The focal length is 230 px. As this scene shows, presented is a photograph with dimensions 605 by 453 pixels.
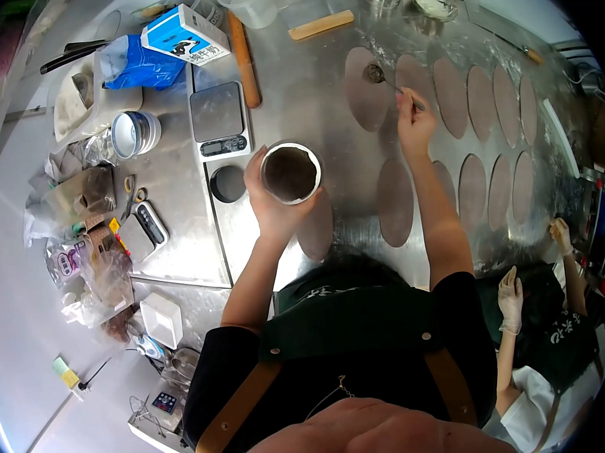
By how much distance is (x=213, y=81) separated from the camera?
458 millimetres

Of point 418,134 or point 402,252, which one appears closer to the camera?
point 418,134

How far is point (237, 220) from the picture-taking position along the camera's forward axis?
576 mm

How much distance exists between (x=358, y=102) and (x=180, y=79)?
43.5cm

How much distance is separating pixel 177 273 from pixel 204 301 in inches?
5.14

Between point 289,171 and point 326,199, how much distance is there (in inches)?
6.48

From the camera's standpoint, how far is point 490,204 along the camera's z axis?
0.455 m

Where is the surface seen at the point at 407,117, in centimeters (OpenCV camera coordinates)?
(17.2, -17.4, 31.8)

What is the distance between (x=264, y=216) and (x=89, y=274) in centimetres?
70.2

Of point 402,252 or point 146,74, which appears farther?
point 402,252

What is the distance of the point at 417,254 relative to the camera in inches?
21.28

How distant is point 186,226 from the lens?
0.588 m

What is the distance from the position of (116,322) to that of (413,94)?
1172mm

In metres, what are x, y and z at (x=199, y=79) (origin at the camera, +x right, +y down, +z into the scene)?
(-0.246, -0.370, 0.451)

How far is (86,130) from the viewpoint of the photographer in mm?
457

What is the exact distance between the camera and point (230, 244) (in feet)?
1.955

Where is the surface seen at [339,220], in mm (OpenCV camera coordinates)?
(87, -14, 536)

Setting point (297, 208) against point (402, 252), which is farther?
point (402, 252)

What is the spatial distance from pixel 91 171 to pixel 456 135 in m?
1.008

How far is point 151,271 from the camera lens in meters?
0.679

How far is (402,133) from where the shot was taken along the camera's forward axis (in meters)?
0.331
